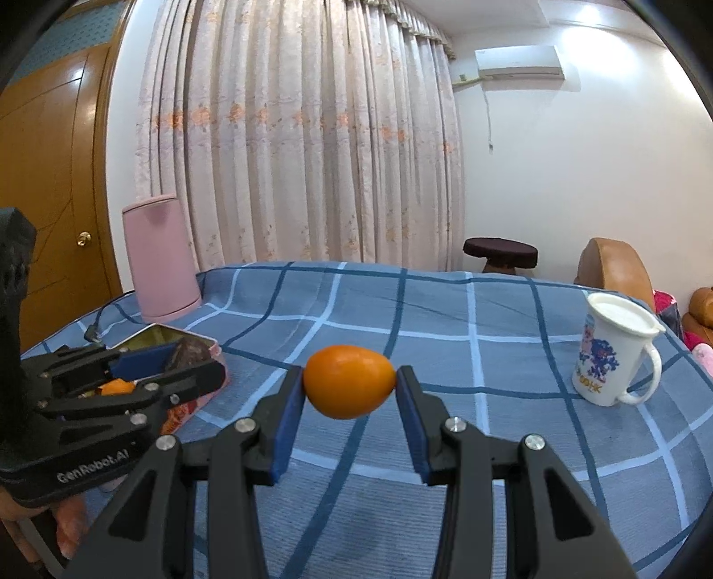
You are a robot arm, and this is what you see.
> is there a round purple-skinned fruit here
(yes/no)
No
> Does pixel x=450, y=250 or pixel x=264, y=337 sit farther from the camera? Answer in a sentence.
Given pixel x=450, y=250 and pixel x=264, y=337, the farther one from the lens is pixel x=450, y=250.
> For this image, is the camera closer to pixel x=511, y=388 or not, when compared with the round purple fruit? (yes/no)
The camera can't see the round purple fruit from here.
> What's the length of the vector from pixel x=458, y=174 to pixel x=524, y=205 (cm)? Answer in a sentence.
A straight line from pixel x=458, y=174 to pixel x=524, y=205 would be 66.6 centimeters long.
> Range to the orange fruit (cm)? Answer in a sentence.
The z-distance from the camera to the orange fruit is 10.8 centimeters.
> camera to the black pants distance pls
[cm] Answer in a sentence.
No black pants in view, so I can't say.
